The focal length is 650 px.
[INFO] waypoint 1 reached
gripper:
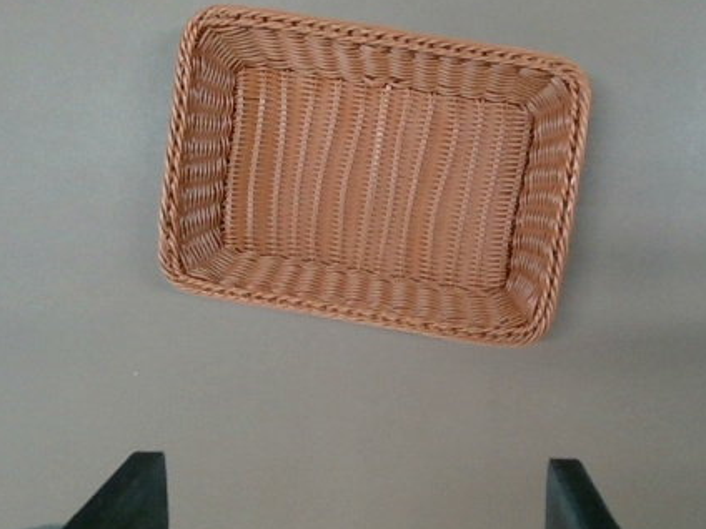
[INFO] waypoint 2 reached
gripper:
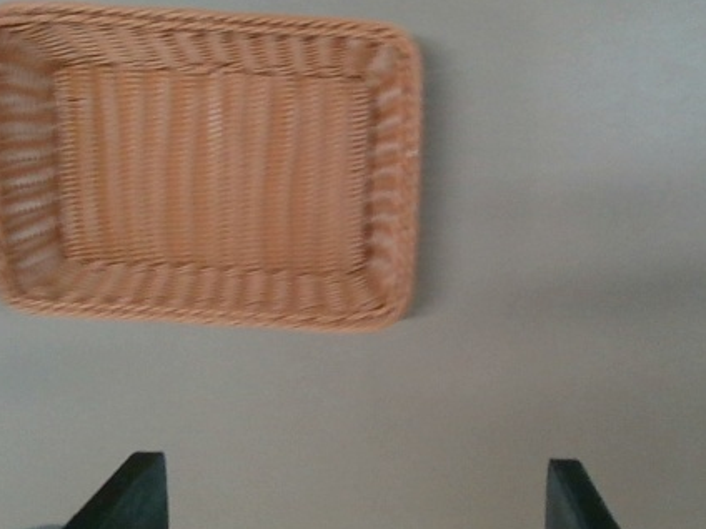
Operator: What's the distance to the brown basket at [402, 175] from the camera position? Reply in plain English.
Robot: 50.9 cm, roughly.
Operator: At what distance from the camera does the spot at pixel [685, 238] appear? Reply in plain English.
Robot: The camera is 56.4 cm from the spot at pixel [685, 238].
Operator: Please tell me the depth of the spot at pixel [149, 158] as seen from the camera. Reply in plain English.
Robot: About 57.7 cm from the camera.
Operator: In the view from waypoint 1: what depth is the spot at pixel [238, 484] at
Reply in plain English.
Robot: Looks like 65.2 cm.
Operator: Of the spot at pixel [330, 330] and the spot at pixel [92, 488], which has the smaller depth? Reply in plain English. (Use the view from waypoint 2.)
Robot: I'd say the spot at pixel [330, 330].
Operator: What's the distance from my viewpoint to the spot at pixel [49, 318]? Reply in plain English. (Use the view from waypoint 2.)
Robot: 60.5 cm from the camera.
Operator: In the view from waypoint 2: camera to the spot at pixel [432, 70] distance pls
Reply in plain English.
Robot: The depth is 55.1 cm.
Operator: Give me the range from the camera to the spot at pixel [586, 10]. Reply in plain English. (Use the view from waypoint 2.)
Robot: The depth is 53.7 cm.
